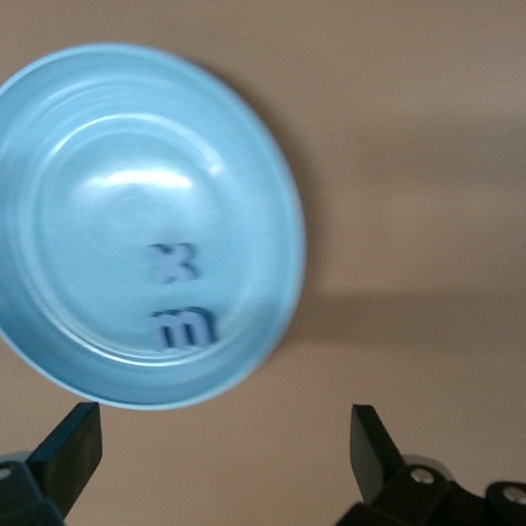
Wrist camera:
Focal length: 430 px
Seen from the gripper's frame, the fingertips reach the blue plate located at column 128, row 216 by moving six centimetres to the left, eight centimetres up and nine centimetres forward.
